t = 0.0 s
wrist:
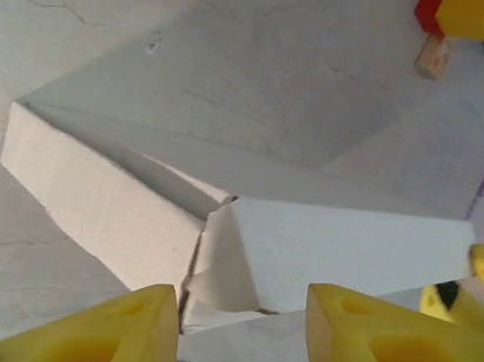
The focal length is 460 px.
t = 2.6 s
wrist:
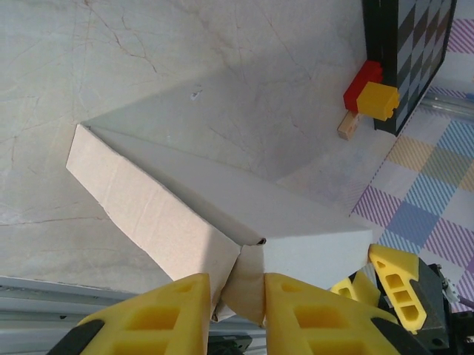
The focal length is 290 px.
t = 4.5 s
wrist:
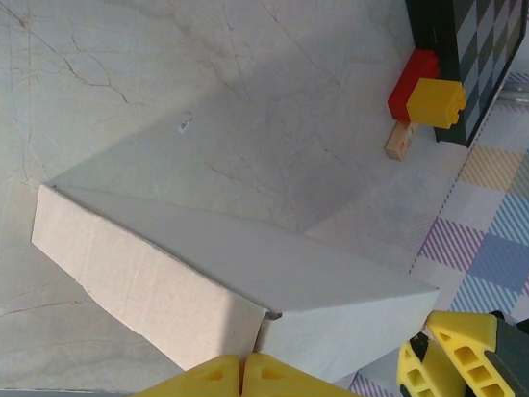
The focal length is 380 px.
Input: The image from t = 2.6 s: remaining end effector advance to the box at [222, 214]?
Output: 25 millimeters along the approach axis.
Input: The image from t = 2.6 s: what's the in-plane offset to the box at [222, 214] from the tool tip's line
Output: Shift 5 millimeters to the left and 12 millimeters up.
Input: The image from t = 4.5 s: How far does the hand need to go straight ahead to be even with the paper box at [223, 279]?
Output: About 20 millimeters.
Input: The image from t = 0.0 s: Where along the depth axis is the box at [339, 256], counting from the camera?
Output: I'd estimate 133 millimeters.
